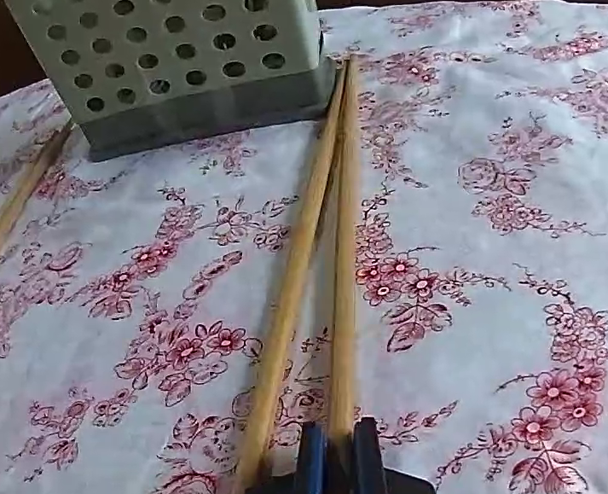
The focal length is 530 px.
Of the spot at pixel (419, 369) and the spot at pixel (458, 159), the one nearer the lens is the spot at pixel (419, 369).
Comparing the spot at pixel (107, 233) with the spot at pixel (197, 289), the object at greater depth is the spot at pixel (107, 233).
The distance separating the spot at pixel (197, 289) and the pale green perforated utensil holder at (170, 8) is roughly 5 inches.
